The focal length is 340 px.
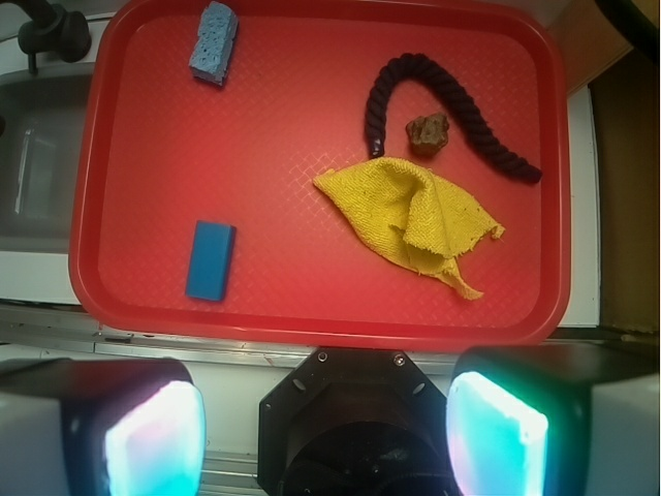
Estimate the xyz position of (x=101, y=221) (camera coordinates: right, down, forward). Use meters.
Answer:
(-0.184, -0.027, 0.287)

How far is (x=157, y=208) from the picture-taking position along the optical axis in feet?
0.943

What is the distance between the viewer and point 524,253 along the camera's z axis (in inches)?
11.02

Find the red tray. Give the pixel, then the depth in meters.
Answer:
[311, 326], 0.272 meters

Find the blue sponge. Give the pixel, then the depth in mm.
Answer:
[214, 42], 275 mm

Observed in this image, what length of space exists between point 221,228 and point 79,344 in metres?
0.164

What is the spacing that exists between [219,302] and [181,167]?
12.0cm

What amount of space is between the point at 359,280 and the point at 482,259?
10.4 cm

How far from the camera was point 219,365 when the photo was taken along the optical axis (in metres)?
0.279

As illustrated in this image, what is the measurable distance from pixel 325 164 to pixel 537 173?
179mm

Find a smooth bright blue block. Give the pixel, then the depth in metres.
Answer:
[210, 259], 0.270 metres

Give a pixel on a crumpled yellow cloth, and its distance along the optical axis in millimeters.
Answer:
(414, 220), 256 millimeters

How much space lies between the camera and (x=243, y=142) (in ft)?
0.952

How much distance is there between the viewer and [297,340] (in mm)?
267

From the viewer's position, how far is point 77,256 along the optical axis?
271 millimetres

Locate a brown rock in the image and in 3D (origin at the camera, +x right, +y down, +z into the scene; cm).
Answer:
(427, 132), at (8.9, -9.5, 26.6)

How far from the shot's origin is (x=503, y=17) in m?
0.283

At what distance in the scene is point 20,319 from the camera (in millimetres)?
285

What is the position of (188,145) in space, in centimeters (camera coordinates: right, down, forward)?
(-10.8, -9.3, 29.1)

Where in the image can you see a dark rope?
(463, 104)
